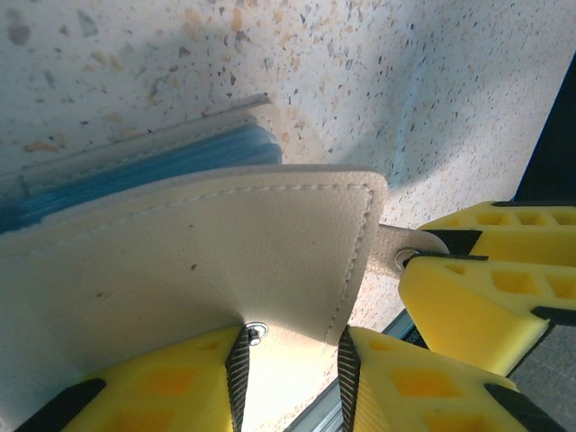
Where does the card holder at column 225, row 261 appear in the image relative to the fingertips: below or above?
above
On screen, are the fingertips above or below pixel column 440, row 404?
above
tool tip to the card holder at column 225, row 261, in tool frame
1.3 centimeters to the left, 3.3 centimeters up and 1.0 centimeters back
